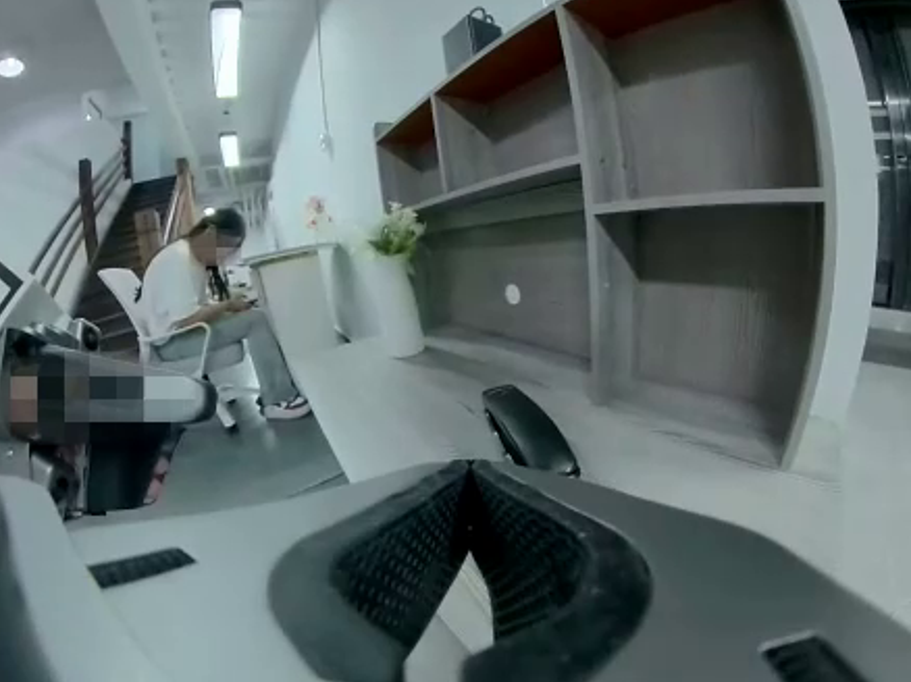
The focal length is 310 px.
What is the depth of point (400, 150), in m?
0.797
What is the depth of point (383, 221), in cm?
62.9
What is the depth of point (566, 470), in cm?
24.9
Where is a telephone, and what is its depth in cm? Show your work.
Position in the image: (529, 429)
Edge pixels: (504, 451), (551, 420)
Size in the image = sqrt((551 - 504)**2 + (451 - 420)**2) = 56 px
True size ~ 5.6 cm
Distance = focal length * true size / size in the image = 310 * 5.6 / 56 = 31.0 cm
